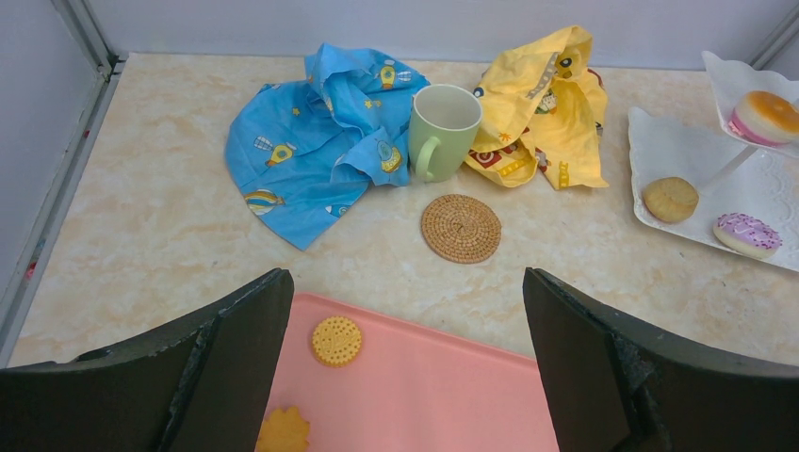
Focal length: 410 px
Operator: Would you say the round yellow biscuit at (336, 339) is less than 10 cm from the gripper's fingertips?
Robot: No
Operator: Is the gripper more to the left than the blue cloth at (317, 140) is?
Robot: No
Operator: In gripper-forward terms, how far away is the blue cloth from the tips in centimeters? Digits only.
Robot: 34.3
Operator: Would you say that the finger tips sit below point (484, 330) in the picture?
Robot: No
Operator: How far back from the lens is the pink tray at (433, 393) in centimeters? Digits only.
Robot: 38.0
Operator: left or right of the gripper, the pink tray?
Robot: right
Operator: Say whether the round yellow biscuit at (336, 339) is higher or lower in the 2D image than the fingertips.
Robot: Lower
